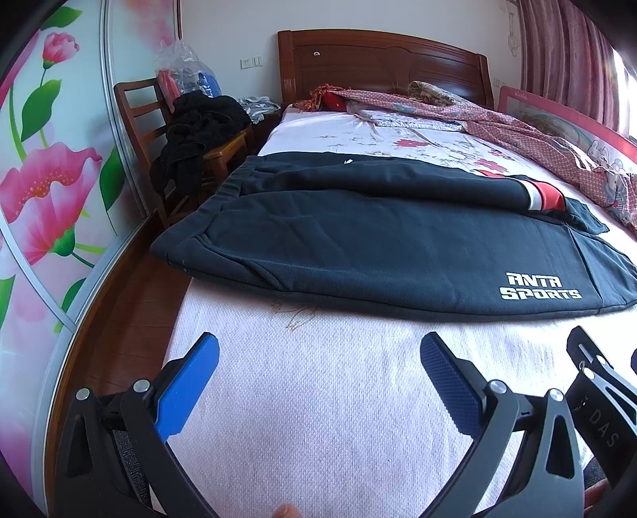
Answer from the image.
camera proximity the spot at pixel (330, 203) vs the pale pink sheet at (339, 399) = the pale pink sheet at (339, 399)
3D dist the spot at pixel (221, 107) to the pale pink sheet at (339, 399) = 1.064 m
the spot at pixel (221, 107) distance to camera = 0.785 m
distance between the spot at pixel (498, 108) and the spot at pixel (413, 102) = 1.196 m
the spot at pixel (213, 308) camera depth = 0.191 m
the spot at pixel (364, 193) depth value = 0.295 m
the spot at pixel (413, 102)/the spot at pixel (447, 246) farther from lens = the spot at pixel (413, 102)
